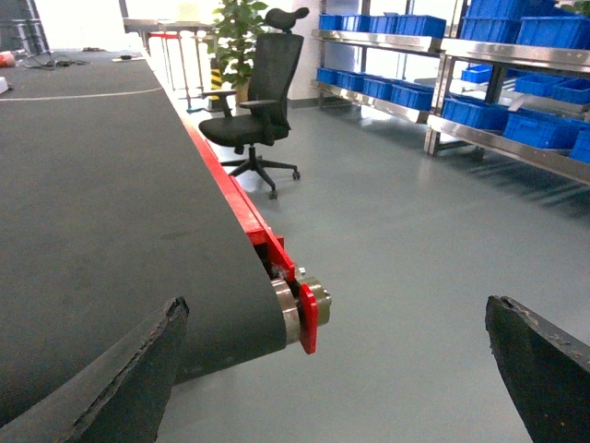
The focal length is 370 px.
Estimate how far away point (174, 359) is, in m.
0.09
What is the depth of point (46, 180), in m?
0.72
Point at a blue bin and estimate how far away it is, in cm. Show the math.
Position in the image: (480, 29)
Edges: (462, 27), (518, 32)
Span in the image = sqrt((518 - 462)^2 + (32 - 27)^2) = 56 px
Physical span ≈ 35.9 cm
Depth = focal length * physical span / span in the image = 370 * 35.9 / 56 = 237.2 cm
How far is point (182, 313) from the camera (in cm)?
9.6
